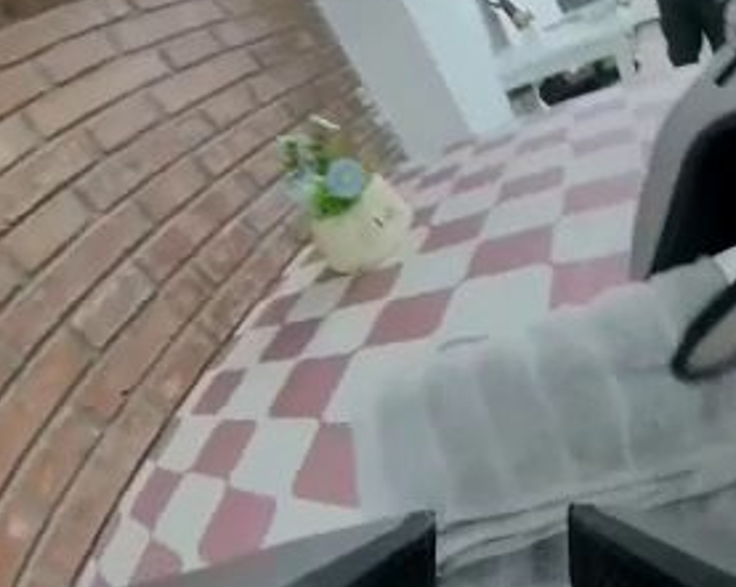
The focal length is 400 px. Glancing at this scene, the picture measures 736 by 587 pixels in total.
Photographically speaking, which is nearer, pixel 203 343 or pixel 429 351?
pixel 429 351

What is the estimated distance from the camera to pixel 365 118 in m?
0.976

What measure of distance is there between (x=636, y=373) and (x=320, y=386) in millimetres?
294

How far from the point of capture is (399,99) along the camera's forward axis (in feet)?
3.209

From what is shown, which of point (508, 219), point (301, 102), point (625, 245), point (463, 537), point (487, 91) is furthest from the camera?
point (487, 91)

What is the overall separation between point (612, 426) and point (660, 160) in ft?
0.373

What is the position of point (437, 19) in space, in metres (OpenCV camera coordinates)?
(0.138, -0.707, 0.921)

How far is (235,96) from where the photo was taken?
70.1cm

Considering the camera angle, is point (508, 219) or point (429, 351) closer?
point (429, 351)

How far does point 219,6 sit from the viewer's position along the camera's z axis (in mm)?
690

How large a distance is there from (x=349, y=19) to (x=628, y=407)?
1.060 meters

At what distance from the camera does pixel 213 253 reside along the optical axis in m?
0.631

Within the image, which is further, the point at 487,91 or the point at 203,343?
the point at 487,91

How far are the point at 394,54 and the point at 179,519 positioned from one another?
0.987 m

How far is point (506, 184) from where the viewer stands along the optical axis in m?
0.478

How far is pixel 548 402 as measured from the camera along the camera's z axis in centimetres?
13.5

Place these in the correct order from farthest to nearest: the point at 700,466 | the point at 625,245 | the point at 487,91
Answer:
the point at 487,91 → the point at 625,245 → the point at 700,466

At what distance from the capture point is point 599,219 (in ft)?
1.024

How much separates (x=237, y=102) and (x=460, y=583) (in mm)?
774

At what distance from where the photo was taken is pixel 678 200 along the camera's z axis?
0.122 meters

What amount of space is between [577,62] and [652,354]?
139.3 cm

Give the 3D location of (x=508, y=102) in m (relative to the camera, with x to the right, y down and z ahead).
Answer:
(0.439, -0.654, 1.217)

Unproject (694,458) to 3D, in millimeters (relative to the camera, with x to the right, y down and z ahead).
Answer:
(128, 69, 118)
